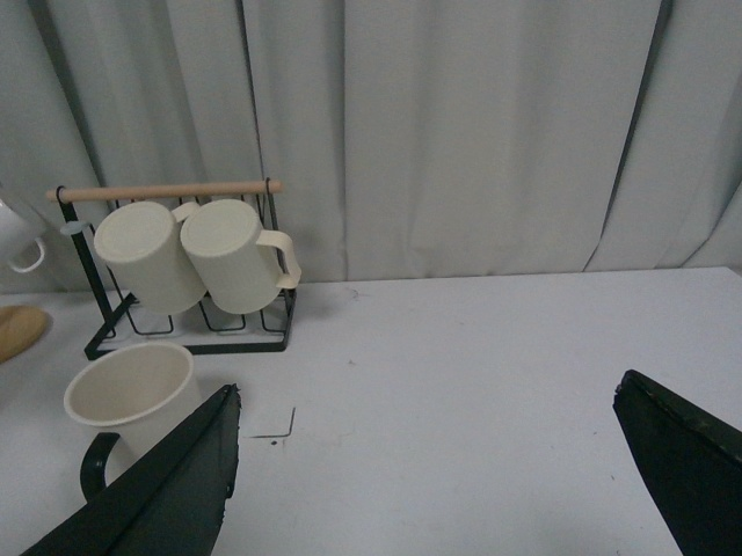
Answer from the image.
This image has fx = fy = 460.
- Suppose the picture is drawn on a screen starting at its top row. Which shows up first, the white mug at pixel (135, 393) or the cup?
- the cup
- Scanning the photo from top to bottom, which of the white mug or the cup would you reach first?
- the cup
